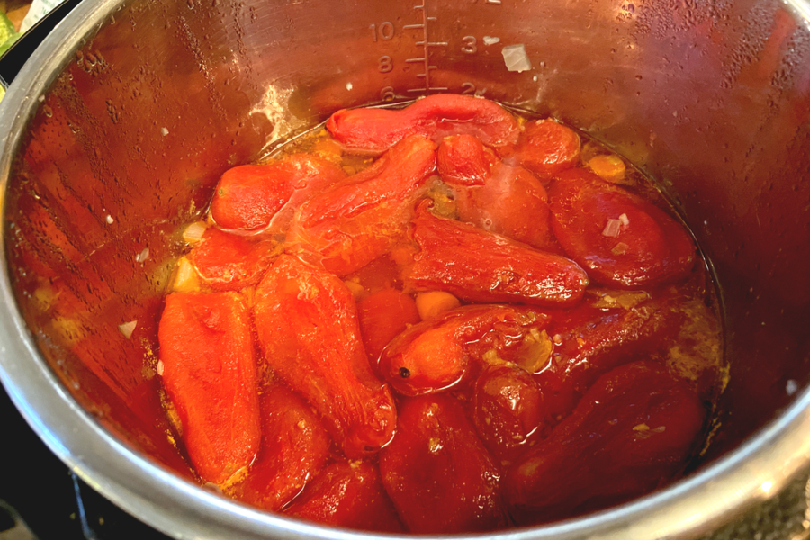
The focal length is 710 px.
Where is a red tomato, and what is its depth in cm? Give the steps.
Location: (322, 354)
Edges: (274, 264), (376, 449)
Span in pixels = sqrt((376 - 274)**2 + (449 - 264)**2) = 211 px
Real span ~ 7.5 cm
Depth = focal length * real span / span in pixels = 710 * 7.5 / 211 = 25.2 cm
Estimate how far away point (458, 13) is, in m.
0.307
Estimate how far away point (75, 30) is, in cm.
22.6
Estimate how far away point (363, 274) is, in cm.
27.8
